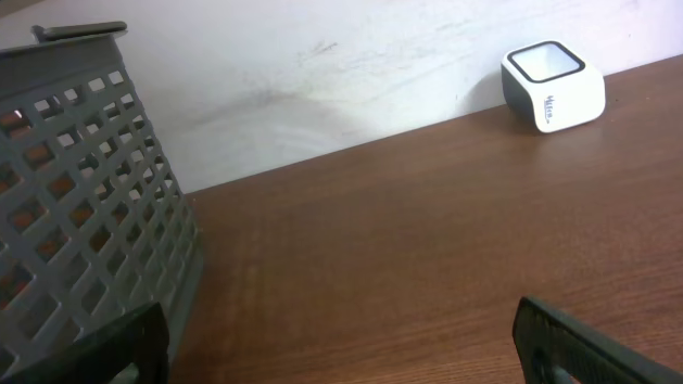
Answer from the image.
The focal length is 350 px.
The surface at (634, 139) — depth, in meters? 0.396
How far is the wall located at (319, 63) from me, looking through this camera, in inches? 22.4
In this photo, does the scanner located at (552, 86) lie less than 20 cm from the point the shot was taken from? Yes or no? No
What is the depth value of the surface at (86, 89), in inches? 11.8
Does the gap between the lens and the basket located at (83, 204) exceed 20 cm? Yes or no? Yes
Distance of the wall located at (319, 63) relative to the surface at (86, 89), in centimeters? 34.7
